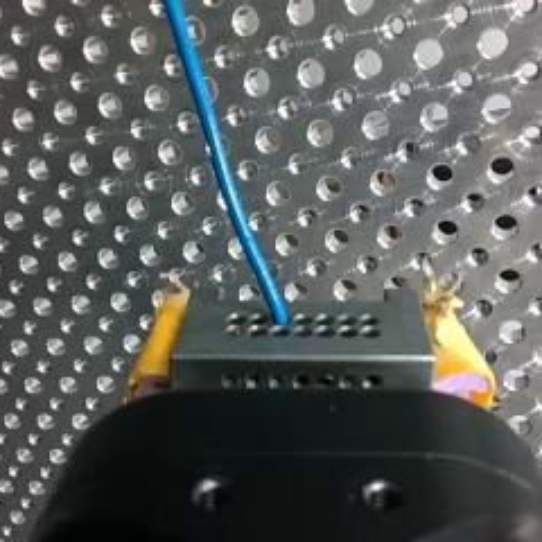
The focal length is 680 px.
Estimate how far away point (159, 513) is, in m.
0.071
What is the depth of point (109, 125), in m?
0.263
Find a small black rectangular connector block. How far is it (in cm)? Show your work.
Location: (351, 344)
Edges: (179, 338), (427, 338)
Span in pixels = 427 - 179 = 248 px
Actual span ≈ 4.0 cm
Distance = focal length * actual span / span in pixels = 680 * 4.0 / 248 = 11.0 cm
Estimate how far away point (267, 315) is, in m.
0.116
